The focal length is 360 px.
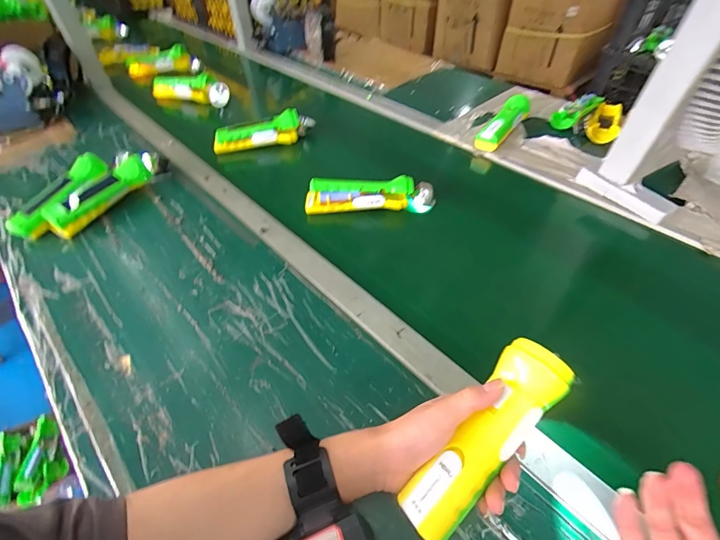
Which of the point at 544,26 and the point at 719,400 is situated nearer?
the point at 719,400

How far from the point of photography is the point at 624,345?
679mm

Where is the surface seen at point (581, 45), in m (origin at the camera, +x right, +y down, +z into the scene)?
(1.366, -1.385, 2.236)

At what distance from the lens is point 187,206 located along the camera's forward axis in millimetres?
604

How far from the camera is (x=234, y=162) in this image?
0.752 meters

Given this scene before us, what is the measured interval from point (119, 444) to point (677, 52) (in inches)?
29.87

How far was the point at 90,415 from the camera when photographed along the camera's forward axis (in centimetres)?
37.5

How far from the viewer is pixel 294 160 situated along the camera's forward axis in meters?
0.795

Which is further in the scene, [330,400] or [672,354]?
[672,354]

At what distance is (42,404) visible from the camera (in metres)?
1.286

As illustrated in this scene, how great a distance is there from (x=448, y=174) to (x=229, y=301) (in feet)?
1.764

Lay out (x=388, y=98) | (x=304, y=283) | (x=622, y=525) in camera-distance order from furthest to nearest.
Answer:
(x=388, y=98), (x=304, y=283), (x=622, y=525)

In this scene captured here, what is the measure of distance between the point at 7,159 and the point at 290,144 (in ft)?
1.771

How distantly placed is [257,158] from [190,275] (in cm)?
35.6

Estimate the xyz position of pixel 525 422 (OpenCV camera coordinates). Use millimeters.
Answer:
(124, 114, 272)

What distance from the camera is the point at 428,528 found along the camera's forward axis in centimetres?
26.3

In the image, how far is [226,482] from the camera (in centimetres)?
28.1

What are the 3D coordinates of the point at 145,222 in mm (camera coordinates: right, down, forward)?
(-346, -76, 586)

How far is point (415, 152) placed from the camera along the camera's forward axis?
791 millimetres

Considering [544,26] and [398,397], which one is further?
[544,26]

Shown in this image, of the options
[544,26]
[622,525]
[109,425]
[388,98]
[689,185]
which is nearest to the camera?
[622,525]

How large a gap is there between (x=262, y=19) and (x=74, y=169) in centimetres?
73.5

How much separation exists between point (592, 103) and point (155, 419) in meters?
0.970
